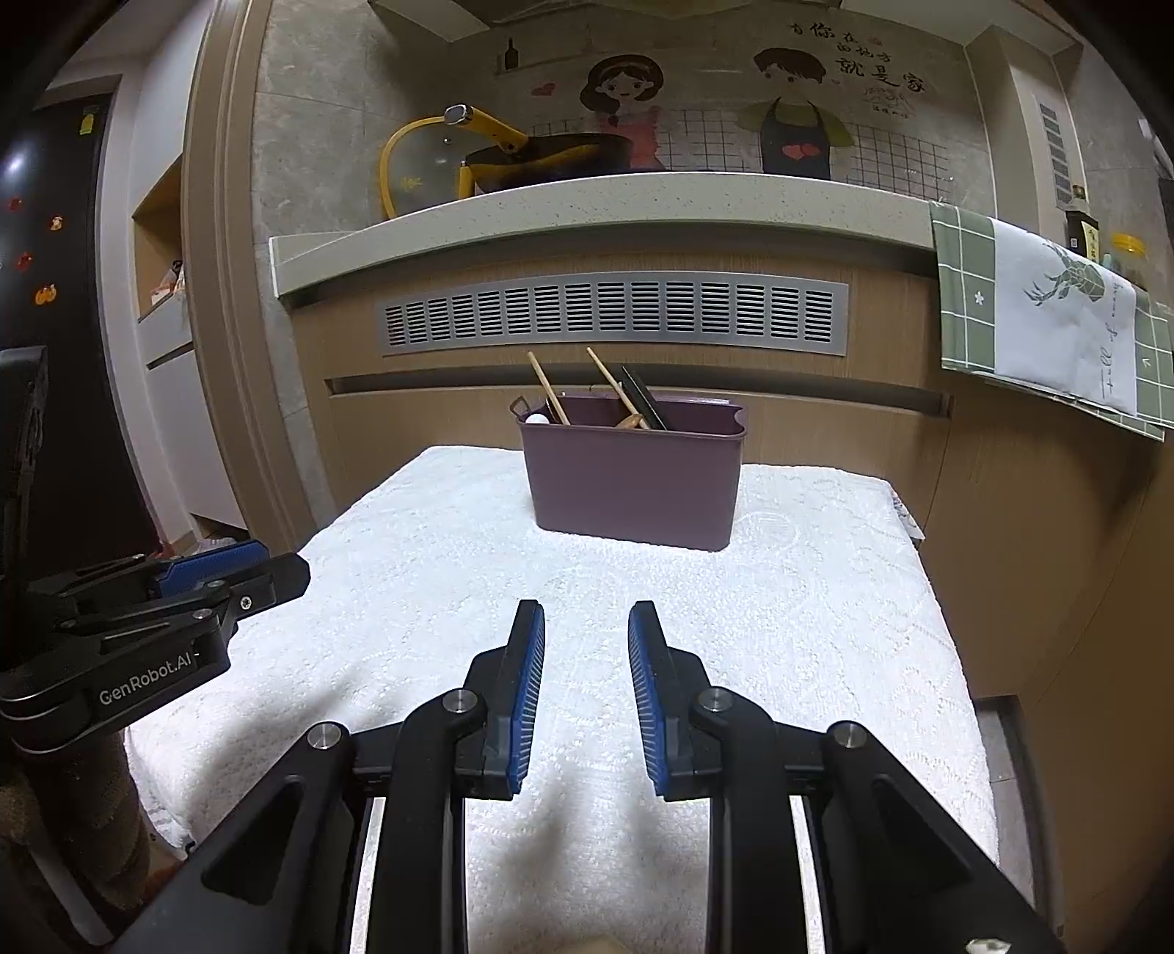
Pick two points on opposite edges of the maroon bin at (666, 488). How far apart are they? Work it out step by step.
Real span ~ 17.6 cm
Edges: (524, 452), (738, 478)
Span in the image = sqrt((738 - 524)**2 + (478 - 452)**2) = 216 px
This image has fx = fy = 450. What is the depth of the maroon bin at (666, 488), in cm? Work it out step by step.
Distance = focal length * real span / span in the image = 450 * 17.6 / 216 = 36.7 cm
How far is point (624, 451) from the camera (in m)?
0.345
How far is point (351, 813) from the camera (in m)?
0.056
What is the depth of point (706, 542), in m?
0.363
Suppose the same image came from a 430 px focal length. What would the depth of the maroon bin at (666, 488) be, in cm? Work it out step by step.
Distance = focal length * real span / span in the image = 430 * 17.6 / 216 = 35.0 cm
